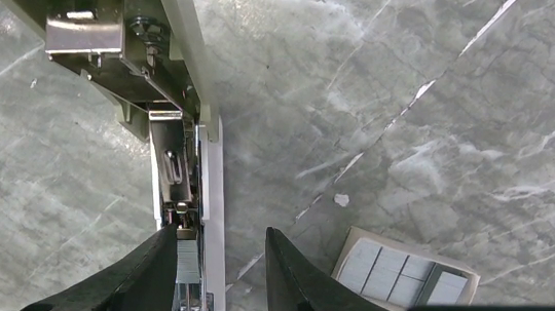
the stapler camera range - 2.6 in.
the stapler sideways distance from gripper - Left by 0.6 in.
